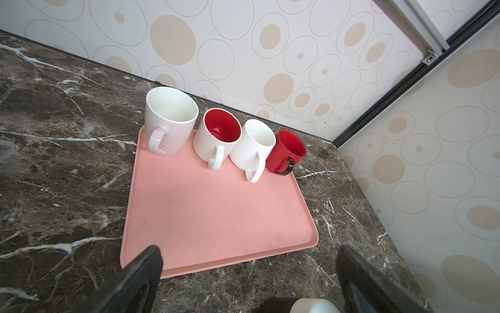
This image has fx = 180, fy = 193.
Prompt: in the photo, which way should the gripper shift sideways to get in line with the white mug seen at (165,123)?
(A) left
(B) right
Response: (A)

Prompt: Using the white mug seen at (165,123) as the baseline, is the white-based mug seen at (219,132) farther from the camera or closer to it?
(A) farther
(B) closer
Response: (A)

Prompt: Which lateral direction should the end effector move to get clear of the white-based mug seen at (219,132)?
(A) right
(B) left
Response: (A)

Prompt: In this shot, which object is farther from the gripper's fingertips, the handle seen at (214,162) or the red mug seen at (276,165)?
(A) the handle
(B) the red mug
Response: (B)

